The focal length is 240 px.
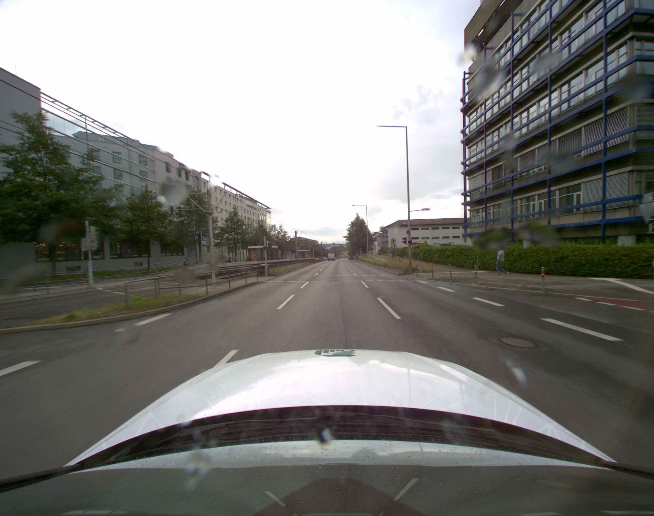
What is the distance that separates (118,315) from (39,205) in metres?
26.8

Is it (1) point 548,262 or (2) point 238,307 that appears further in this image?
(1) point 548,262

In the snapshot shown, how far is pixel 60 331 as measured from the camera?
5505 millimetres

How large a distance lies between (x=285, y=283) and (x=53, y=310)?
353 inches

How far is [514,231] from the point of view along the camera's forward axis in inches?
887

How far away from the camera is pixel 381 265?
29.1 meters

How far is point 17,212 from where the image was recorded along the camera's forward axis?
22509mm

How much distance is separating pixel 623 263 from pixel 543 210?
8694mm

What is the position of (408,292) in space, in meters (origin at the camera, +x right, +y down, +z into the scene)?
(3.12, 1.46, 9.96)

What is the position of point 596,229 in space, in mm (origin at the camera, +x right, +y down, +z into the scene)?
(17895, -1833, 16544)

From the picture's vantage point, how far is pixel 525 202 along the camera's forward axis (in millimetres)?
22263

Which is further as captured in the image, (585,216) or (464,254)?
(464,254)

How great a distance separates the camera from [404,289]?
10606 mm

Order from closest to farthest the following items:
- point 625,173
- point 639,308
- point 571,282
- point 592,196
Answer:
point 639,308
point 571,282
point 625,173
point 592,196

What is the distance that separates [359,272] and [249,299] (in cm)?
1483

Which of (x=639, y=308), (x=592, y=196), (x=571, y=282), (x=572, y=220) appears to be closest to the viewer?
(x=639, y=308)

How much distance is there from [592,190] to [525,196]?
5377mm

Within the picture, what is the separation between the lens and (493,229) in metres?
26.2

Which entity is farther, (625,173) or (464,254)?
(464,254)

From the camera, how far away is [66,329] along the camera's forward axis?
5693 mm

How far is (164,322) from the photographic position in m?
6.03

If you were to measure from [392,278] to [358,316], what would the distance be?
34.2 ft

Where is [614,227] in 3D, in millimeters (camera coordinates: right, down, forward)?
(17951, -1802, 15532)
